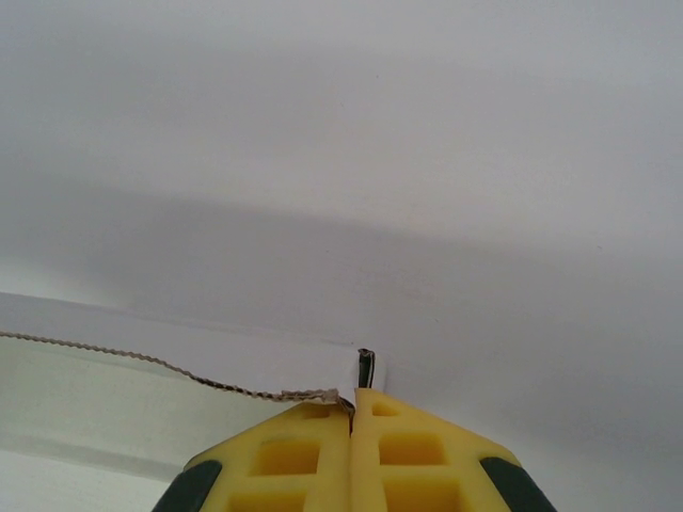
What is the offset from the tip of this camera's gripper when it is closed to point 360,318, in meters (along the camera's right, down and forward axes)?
(0.007, -0.003, 0.121)

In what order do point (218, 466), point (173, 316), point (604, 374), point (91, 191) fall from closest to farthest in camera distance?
point (218, 466) < point (604, 374) < point (173, 316) < point (91, 191)

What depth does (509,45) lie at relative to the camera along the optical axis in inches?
10.56

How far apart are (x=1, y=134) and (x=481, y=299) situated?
341mm

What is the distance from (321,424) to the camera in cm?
7.7

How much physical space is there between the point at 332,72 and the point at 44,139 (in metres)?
0.205

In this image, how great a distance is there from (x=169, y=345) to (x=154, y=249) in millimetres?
153

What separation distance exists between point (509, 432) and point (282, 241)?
14.9cm

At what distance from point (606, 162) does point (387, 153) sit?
0.400ft

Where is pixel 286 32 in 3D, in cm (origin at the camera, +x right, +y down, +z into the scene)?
(-4.1, -15.9, 29.6)

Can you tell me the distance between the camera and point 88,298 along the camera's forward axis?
23.8cm

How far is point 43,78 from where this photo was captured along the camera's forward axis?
0.309 meters

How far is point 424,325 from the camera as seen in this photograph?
21.0cm

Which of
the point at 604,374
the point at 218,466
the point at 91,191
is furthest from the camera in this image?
the point at 91,191

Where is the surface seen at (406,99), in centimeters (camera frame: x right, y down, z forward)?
(3.9, -9.8, 26.2)

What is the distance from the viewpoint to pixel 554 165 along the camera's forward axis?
23.3 centimetres

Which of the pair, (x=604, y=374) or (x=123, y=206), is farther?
(x=123, y=206)

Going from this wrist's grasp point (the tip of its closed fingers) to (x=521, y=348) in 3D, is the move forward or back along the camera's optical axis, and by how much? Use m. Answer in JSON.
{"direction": "forward", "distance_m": 0.107}

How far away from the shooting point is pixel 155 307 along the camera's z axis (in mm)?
231

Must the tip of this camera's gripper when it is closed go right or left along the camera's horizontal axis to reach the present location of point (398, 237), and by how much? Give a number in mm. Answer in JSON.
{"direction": "right", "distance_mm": 29}

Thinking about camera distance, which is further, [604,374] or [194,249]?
[194,249]

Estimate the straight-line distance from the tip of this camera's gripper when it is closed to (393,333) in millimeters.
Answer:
119

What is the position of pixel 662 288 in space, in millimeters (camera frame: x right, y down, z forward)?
(156, 16, 202)

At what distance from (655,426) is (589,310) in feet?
0.181

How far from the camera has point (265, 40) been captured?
296 millimetres

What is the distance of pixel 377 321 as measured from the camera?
21.3 centimetres
